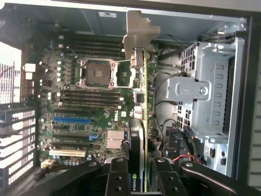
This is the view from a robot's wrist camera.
From the viewpoint of this photo, the spot at column 56, row 8 is 26.3cm away.
The camera's distance to the motherboard at column 98, row 114 comes out to 39.7cm.
Along the camera's viewing axis, the spot at column 36, row 154 is 39.6cm out.
Seen from the camera, the spot at column 97, row 35 lies at a depth of 38.7cm.
Between the spot at column 216, row 98 and the spot at column 228, row 48, the one closer to the camera is the spot at column 228, row 48.
The range from the camera to the spot at column 251, row 43 is 25.4cm.
Between the motherboard at column 98, row 114 and the spot at column 216, row 98, the distance is 26.8cm.
From where the picture was taken, the spot at column 67, row 115 is about 39.3cm away.
